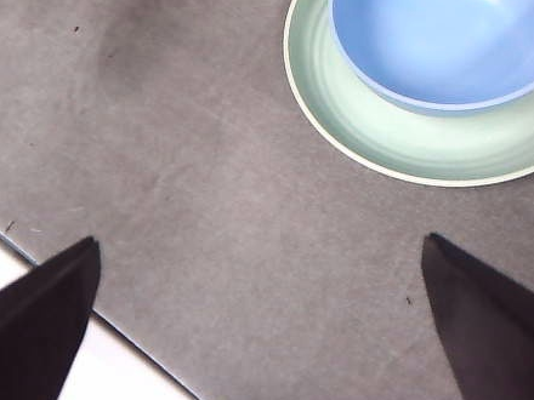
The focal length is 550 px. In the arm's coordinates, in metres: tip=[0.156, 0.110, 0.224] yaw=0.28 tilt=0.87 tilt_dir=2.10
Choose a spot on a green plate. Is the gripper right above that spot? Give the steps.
Green plate: at (498, 144)
Spot straight below the gripper: (363, 338)
Error right in the picture: about 0.086 m
Error up in the picture: about 0.103 m
Picture right, in the arm's axes = (cos(yaw), sin(yaw)) = (cos(0.28), sin(0.28)) = (0.961, 0.276)
Picture up, in the arm's axes = (-sin(yaw), cos(yaw)) = (-0.276, 0.961)
Move = error right * picture right + error up * picture up = 0.086 * (0.961, 0.276) + 0.103 * (-0.276, 0.961) = (0.054, 0.123) m
New position = tip + move = (0.156, 0.110) + (0.054, 0.123) = (0.210, 0.233) m
Length of the move = sqrt(0.054^2 + 0.123^2) = 0.134 m
Lined up (within 0.02 m)? 0.134 >= 0.02, so no
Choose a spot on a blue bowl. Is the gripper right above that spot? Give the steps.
Blue bowl: at (460, 1)
Spot straight below the gripper: (363, 338)
Error right in the picture: about 0.080 m
Error up in the picture: about 0.207 m
Picture right, in the arm's axes = (cos(yaw), sin(yaw)) = (cos(0.28), sin(0.28)) = (0.961, 0.276)
Picture up, in the arm's axes = (-sin(yaw), cos(yaw)) = (-0.276, 0.961)
Move = error right * picture right + error up * picture up = 0.080 * (0.961, 0.276) + 0.207 * (-0.276, 0.961) = (0.020, 0.221) m
New position = tip + move = (0.156, 0.110) + (0.020, 0.221) = (0.176, 0.331) m
Length of the move = sqrt(0.020^2 + 0.221^2) = 0.222 m
Lined up (within 0.02 m)? 0.222 >= 0.02, so no
